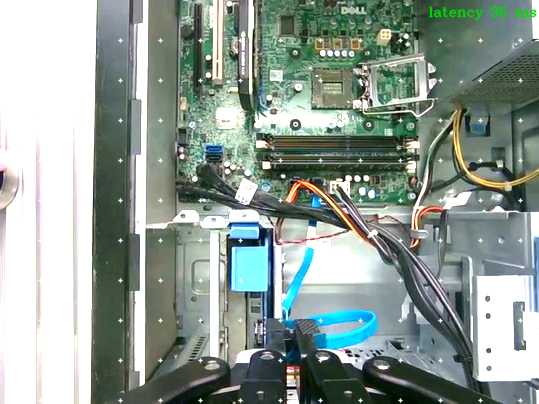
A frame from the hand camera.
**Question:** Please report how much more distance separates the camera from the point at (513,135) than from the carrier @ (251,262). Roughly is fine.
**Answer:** 16 cm

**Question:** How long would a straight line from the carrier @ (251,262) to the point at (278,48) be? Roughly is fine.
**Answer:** 25 cm

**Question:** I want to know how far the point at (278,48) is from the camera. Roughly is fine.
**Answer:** 34 cm

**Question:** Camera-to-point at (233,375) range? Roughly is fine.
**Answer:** 11 cm

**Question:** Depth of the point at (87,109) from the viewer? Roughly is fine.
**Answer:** 36 cm

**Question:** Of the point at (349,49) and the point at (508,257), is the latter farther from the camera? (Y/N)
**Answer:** N

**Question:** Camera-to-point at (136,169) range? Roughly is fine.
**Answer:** 19 cm

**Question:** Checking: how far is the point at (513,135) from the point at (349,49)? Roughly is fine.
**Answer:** 20 cm

